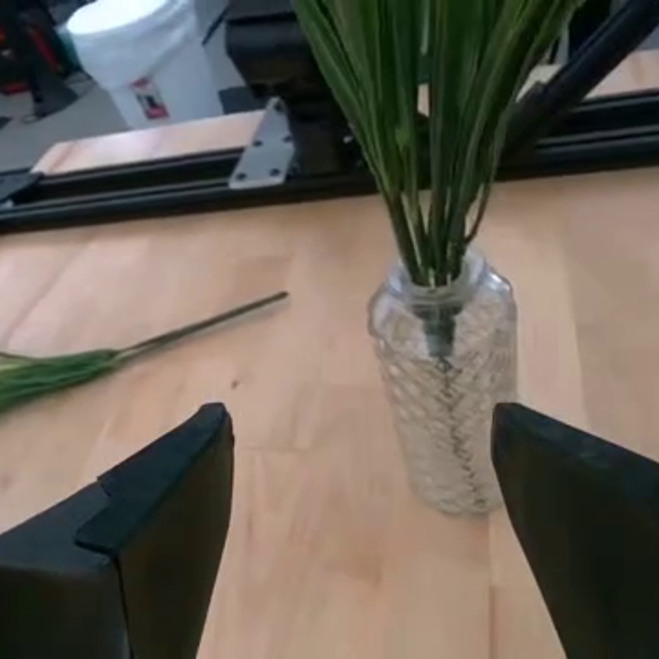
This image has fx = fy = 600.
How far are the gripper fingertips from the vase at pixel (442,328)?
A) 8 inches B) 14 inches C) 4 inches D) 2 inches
C
